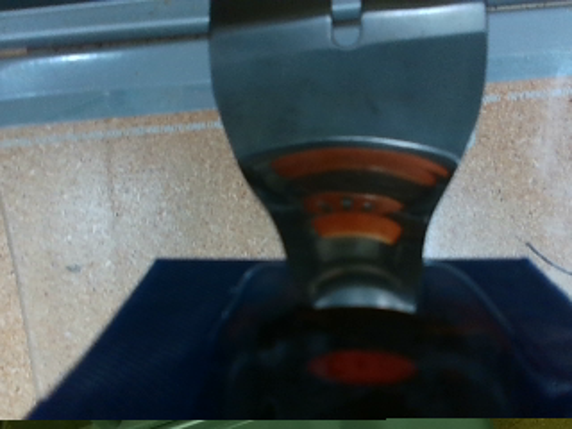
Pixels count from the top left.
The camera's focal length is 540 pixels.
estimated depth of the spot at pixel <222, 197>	0.258 meters
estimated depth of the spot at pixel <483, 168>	0.259 meters
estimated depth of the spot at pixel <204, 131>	0.255 meters
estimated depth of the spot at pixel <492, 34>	0.183 meters
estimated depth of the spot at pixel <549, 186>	0.260 meters
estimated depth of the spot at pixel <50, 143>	0.255 meters
